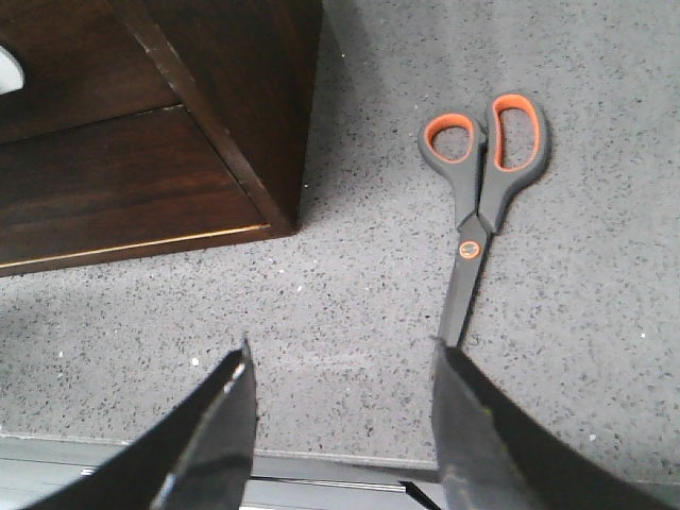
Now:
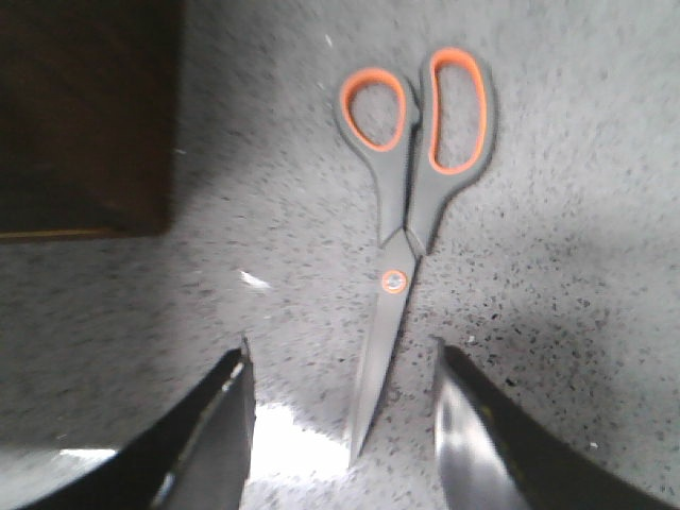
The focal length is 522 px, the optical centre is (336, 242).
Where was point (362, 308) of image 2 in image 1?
[445, 277]
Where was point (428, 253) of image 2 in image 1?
[499, 233]
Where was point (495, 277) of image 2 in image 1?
[559, 247]
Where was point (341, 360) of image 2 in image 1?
[427, 316]
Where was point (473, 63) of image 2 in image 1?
[527, 102]
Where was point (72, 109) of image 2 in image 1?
[244, 117]
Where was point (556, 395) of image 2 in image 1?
[623, 334]
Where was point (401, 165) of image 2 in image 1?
[472, 170]
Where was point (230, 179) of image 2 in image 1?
[340, 198]
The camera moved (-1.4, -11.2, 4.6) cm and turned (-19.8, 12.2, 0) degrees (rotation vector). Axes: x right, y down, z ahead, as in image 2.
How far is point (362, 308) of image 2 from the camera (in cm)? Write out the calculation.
Match in image 1: (445, 277)
Lens distortion: small
Corrected for the turn = (445, 277) rotated by (19.8, -12.2, 0) degrees = (333, 93)
Parallax in y = 93 - 308 = -215 px
Pixels from centre = 93 - 242 = -149 px
Depth = (focal length · move down - pixels from centre · move ahead) / parallax = (522 · (-11.2) - (-149) · 4.6) / (-215) = (-5846.4 - (-685.4)) / (-215) = -5161 / (-215) = 24.0 cm
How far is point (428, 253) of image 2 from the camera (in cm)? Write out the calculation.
Match in image 1: (499, 233)
Lens distortion: small
Corrected for the turn = (499, 233) rotated by (19.8, -12.2, 0) degrees = (389, 48)
Parallax in y = 48 - 253 = -205 px
Pixels from centre = 48 - 242 = -194 px
Depth = (focal length · move down - pixels from centre · move ahead) / parallax = (522 · (-11.2) - (-194) · 4.6) / (-205) = (-5846.4 - (-892.4)) / (-205) = -4954 / (-205) = 24.2 cm
